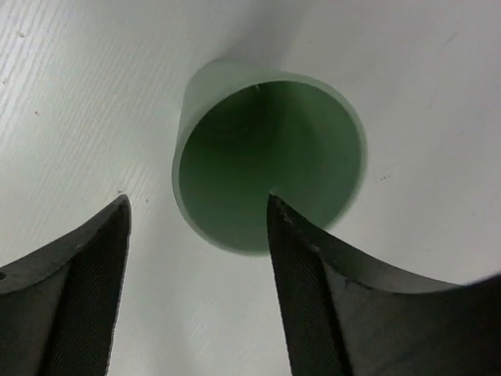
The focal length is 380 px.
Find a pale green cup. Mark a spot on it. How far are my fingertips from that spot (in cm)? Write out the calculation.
Where the fingertips would meet: pixel (196, 201), depth ≈ 14.9 cm
Pale green cup: pixel (267, 167), depth ≈ 24.0 cm
Ahead = object depth - fingertip depth = 24.0 - 14.9 = 9.1 cm
Right of the fingertips ≈ 4.3 cm
Down from the fingertips ≈ -0.9 cm
Distance = √(ahead² + right² + down²) = √(9.1² + 4.3² + (-0.9)²) = 10.1 cm
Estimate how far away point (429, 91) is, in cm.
29.8
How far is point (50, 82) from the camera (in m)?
0.263
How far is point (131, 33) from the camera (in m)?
0.257
